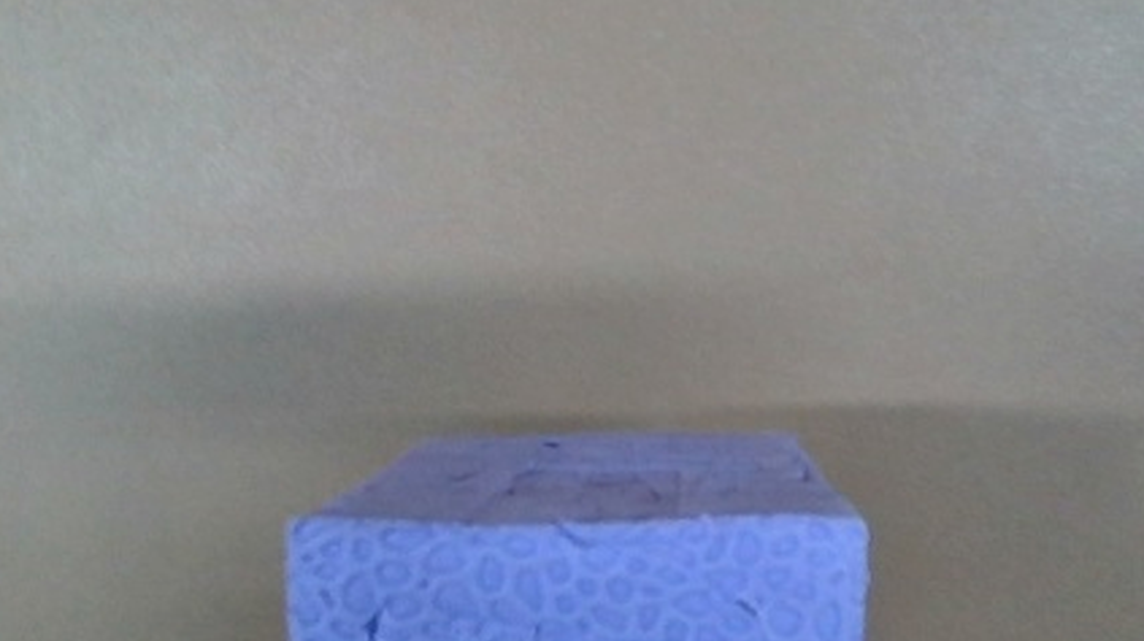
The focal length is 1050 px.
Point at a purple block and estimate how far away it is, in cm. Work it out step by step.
Pixel: (599, 631)
Edges: (290, 634), (861, 634)
Span in pixels = 861 - 290 = 571 px
Physical span ≈ 5.9 cm
Depth = focal length · physical span / span in pixels = 1050 · 5.9 / 571 = 10.8 cm
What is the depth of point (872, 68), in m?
0.22
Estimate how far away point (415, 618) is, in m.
0.11
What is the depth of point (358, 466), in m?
0.24
